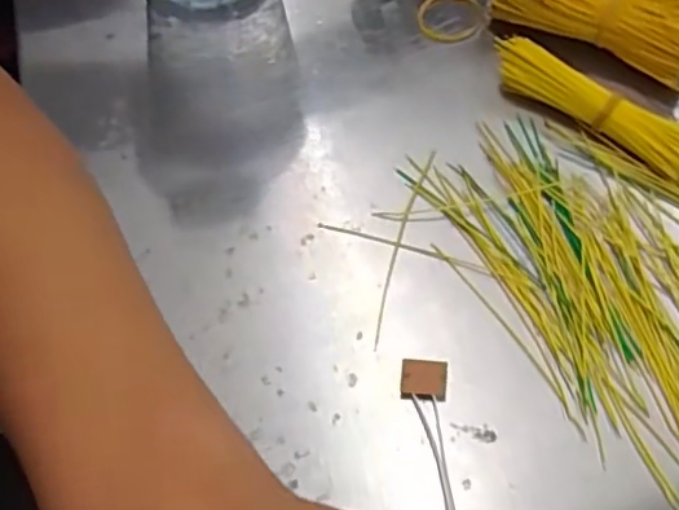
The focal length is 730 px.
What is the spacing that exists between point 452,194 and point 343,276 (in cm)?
5.8

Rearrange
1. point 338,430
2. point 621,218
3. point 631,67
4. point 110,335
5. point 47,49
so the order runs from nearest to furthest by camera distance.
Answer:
point 110,335, point 338,430, point 621,218, point 631,67, point 47,49

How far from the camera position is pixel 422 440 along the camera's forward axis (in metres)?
0.262

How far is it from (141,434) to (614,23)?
0.260 metres

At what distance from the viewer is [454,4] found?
366 millimetres

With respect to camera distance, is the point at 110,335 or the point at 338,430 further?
the point at 338,430

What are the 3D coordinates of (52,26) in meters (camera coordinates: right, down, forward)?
(-0.156, -0.126, 0.422)

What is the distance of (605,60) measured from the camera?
343 mm

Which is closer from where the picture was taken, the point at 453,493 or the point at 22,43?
the point at 453,493

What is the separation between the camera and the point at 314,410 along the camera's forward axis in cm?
27.0

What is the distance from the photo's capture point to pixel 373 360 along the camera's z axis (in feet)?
0.917

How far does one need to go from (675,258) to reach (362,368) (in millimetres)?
136

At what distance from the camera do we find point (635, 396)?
0.862 feet

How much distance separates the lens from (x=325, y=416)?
269mm

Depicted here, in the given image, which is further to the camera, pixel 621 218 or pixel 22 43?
pixel 22 43

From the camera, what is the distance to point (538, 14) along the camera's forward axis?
0.335 m

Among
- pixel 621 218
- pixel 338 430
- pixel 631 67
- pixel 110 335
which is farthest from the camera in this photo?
pixel 631 67

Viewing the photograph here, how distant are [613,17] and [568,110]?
0.159 feet

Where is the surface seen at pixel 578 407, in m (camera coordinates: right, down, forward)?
(0.088, 0.056, 0.263)

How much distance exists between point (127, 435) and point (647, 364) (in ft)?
0.597

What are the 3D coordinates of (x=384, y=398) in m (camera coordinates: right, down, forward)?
(0.017, 0.053, 0.272)

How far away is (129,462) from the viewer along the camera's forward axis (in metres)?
0.213

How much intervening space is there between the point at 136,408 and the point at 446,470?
107mm
